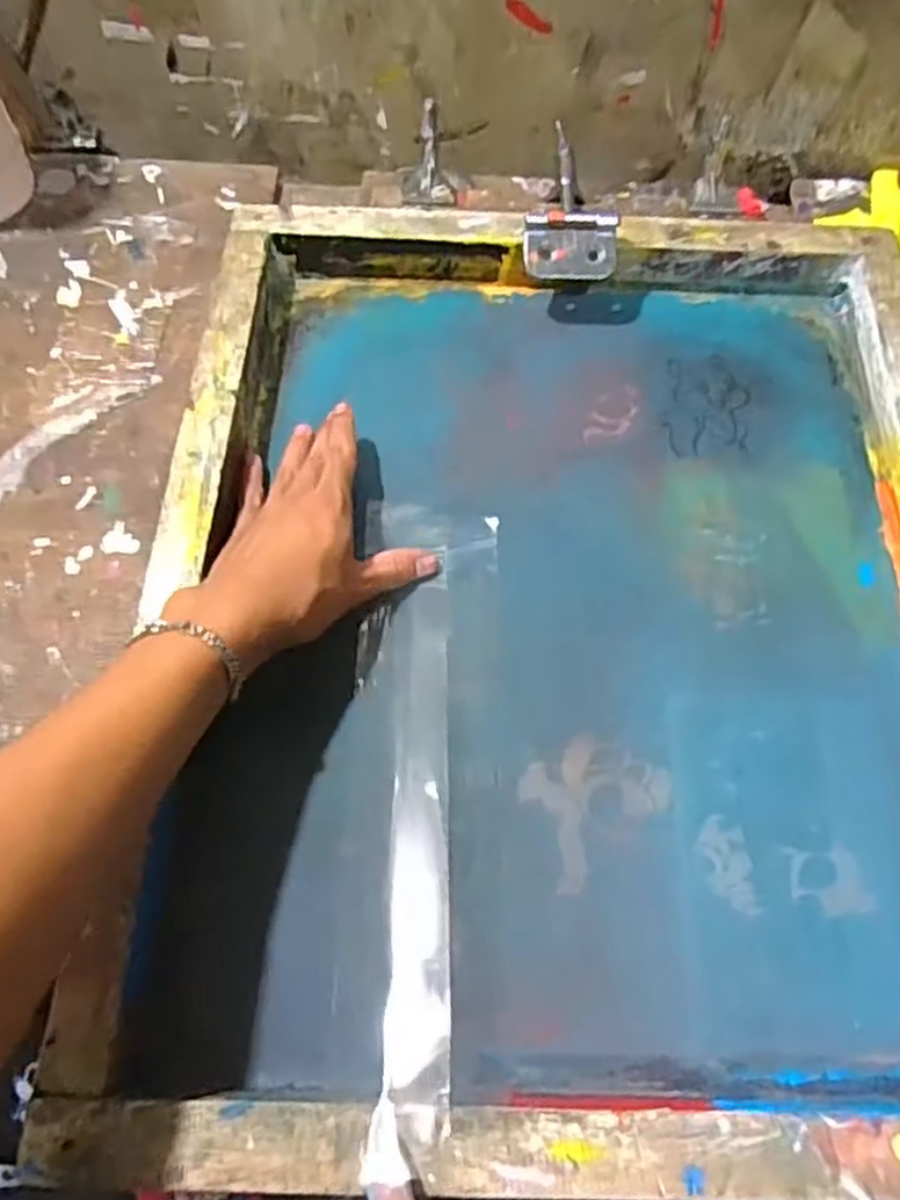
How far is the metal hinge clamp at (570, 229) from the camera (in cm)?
56.8
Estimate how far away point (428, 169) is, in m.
0.55
